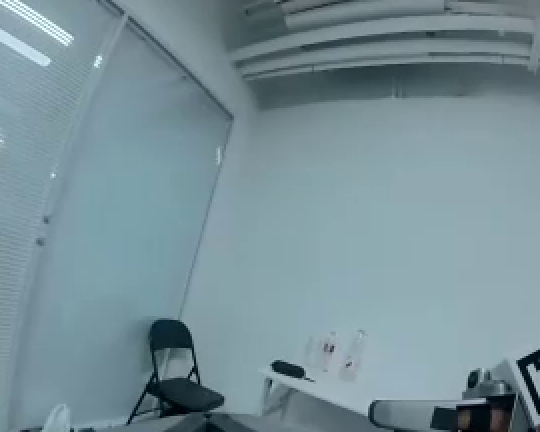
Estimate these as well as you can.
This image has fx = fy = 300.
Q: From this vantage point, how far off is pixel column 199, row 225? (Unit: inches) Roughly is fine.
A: 81 in
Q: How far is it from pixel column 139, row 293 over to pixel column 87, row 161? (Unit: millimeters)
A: 821 mm
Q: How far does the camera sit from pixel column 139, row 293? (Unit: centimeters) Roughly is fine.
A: 163 cm
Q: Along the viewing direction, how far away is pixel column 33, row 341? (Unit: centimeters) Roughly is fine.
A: 105 cm
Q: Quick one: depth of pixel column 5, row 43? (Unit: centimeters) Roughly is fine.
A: 90 cm
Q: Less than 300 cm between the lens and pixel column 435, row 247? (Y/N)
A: Y
